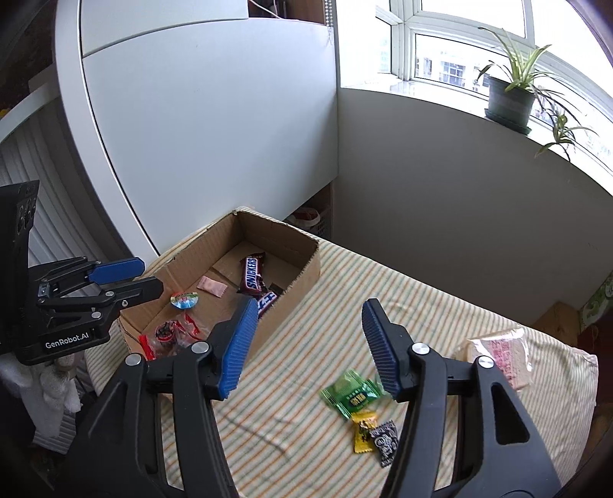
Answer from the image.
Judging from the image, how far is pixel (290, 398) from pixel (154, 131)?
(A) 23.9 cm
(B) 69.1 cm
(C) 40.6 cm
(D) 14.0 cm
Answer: C
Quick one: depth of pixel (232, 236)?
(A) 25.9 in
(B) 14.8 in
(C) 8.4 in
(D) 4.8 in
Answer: B
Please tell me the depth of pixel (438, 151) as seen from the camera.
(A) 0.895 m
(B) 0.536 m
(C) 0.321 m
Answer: B
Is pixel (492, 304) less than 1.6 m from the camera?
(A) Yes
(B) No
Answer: A
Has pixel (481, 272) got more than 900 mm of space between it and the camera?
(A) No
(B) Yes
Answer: A
